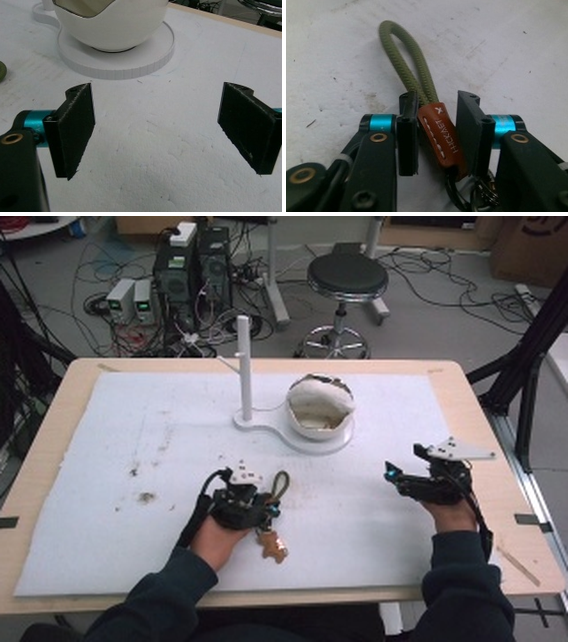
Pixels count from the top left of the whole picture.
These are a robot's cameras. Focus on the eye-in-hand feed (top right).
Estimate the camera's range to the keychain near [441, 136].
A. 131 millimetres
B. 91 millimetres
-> B. 91 millimetres
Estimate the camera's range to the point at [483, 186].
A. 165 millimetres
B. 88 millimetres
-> B. 88 millimetres
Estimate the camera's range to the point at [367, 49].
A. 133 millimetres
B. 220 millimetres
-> A. 133 millimetres
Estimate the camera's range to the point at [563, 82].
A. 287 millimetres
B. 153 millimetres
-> B. 153 millimetres
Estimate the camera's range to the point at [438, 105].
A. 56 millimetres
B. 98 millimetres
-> B. 98 millimetres
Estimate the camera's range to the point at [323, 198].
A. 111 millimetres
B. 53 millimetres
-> B. 53 millimetres
